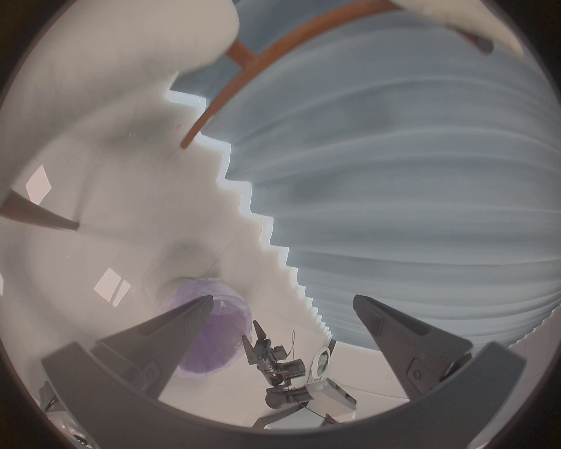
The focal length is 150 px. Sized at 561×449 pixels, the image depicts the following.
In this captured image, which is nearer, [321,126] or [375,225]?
[321,126]

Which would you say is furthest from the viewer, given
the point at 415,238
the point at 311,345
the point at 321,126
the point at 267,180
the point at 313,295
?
the point at 311,345

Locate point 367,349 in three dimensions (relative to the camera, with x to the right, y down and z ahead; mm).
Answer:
(1131, 1626, 1464)

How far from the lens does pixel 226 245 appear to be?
1.950 ft

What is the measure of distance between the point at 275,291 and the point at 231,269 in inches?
13.89

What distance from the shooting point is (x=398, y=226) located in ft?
1.41

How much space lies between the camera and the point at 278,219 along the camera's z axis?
0.74 meters

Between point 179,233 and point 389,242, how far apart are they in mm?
707

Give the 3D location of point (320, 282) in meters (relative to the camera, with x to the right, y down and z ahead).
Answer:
(0.246, 0.353, 0.874)

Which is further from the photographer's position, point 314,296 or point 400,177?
point 314,296

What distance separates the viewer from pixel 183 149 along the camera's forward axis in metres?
0.43

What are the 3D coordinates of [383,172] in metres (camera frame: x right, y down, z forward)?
(0.272, -0.139, 0.342)

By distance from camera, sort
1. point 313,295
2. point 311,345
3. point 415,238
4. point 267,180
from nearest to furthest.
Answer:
1. point 415,238
2. point 267,180
3. point 313,295
4. point 311,345

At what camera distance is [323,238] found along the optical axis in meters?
0.59

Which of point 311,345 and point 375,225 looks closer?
point 375,225

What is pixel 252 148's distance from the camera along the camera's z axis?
476 millimetres

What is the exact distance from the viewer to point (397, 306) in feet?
2.08

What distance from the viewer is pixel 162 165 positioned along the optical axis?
38.4 centimetres

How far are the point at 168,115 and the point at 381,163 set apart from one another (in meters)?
0.69

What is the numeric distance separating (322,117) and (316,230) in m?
0.42

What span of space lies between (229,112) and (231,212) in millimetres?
376

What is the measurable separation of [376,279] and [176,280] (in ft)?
2.61

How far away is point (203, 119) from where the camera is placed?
307mm
